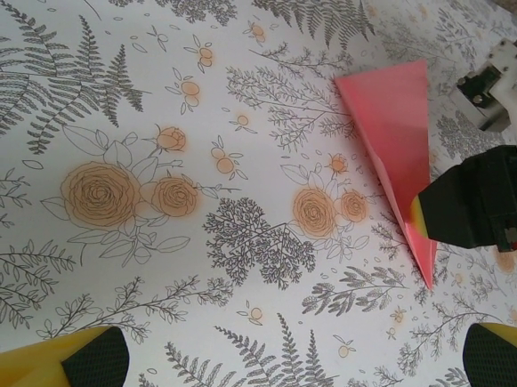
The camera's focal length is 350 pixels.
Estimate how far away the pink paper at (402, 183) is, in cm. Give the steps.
True span ≈ 18.6 cm
Opposite edges: (380, 70), (420, 269)
Span in the image = √((420 − 380)² + (269 − 70)²) = 203 px
Distance from the camera = focal length × true span ÷ span in the image = 350 × 18.6 ÷ 203 = 32.1 cm
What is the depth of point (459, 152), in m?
0.409
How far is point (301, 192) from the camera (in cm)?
27.0
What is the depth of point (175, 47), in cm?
25.0
